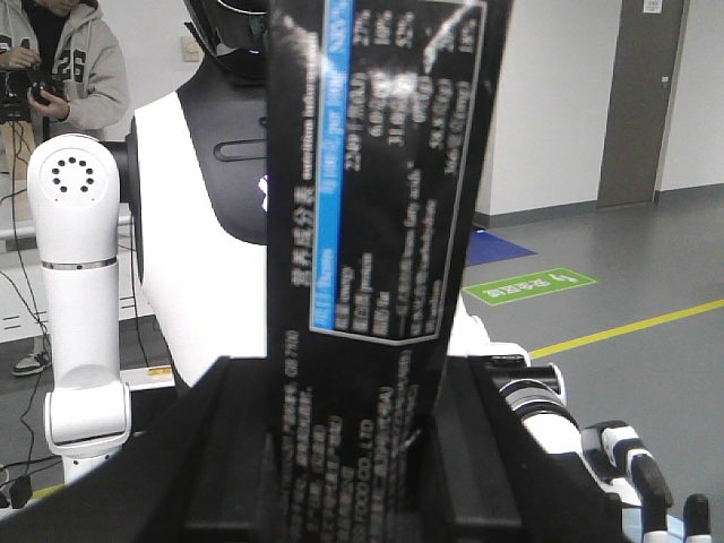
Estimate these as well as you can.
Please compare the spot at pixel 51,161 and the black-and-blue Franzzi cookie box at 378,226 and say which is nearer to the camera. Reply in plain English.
Looks like the black-and-blue Franzzi cookie box at 378,226.
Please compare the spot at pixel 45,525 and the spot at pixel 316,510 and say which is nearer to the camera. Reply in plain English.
Looks like the spot at pixel 45,525.
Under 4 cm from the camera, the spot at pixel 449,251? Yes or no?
no
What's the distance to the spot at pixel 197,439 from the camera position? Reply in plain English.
Its depth is about 8.3 cm.
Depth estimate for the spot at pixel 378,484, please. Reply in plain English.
Somewhere near 9.2 cm.
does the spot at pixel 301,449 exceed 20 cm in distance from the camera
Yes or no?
no
